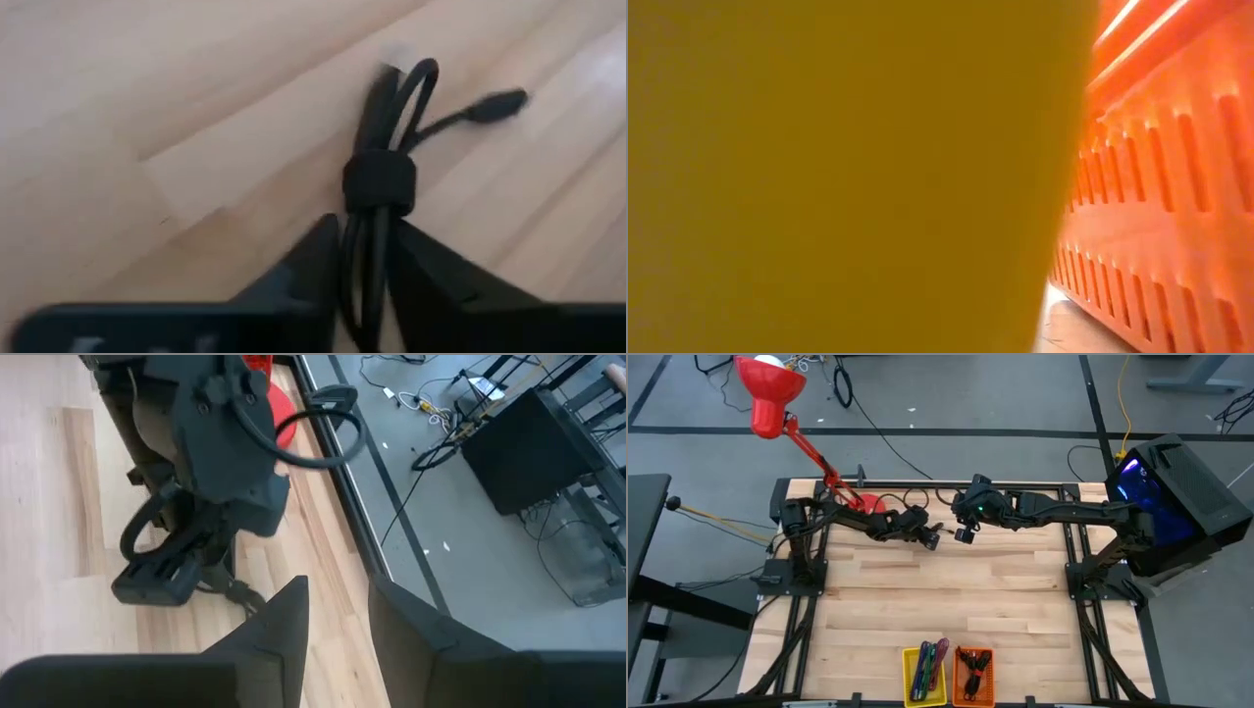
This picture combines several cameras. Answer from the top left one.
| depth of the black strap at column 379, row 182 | 81 mm |
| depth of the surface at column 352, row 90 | 94 mm |
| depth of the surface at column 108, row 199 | 77 mm |
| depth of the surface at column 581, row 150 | 111 mm |
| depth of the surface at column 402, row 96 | 88 mm |
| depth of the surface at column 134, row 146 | 80 mm |
